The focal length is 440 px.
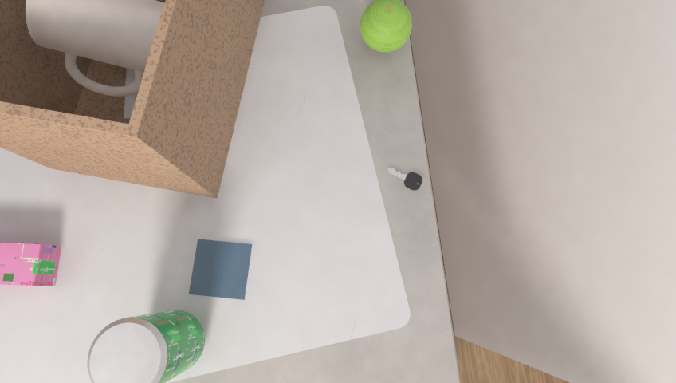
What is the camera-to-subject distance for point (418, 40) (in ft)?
4.541

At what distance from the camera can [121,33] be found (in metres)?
0.398

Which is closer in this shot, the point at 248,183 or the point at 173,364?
the point at 173,364

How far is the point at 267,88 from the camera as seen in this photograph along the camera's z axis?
1.790ft

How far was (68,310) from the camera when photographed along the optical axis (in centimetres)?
48.6

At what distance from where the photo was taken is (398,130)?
53.8 cm

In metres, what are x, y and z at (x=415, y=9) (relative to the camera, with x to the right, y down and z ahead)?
(0.244, -0.569, 1.378)

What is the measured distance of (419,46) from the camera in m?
1.372

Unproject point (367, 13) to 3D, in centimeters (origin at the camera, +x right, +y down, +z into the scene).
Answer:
(3.5, -20.9, 51.6)

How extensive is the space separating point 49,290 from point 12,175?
0.146m

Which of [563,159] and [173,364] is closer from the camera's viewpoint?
[173,364]

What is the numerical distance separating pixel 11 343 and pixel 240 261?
0.260 meters

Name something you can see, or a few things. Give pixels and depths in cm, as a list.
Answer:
- tile [220, 269]: 49.6 cm
- mug [97, 34]: 39.8 cm
- key [407, 179]: 52.2 cm
- can [146, 348]: 36.4 cm

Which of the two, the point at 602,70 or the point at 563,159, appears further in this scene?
the point at 563,159

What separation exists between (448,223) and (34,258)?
3.288ft

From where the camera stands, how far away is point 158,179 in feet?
1.511

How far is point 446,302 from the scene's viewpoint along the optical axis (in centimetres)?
49.6

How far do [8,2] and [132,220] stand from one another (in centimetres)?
24.2
